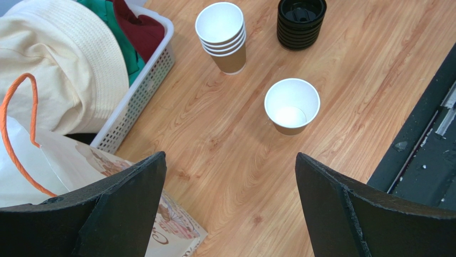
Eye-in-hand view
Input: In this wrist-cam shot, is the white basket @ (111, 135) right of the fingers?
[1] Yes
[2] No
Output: 2
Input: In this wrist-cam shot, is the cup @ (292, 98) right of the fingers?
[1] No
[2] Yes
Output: 2
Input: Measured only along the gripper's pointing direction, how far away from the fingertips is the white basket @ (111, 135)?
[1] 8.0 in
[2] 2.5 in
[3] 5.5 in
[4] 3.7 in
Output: 1
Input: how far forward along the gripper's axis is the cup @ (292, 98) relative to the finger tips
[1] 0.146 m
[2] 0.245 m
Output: 2
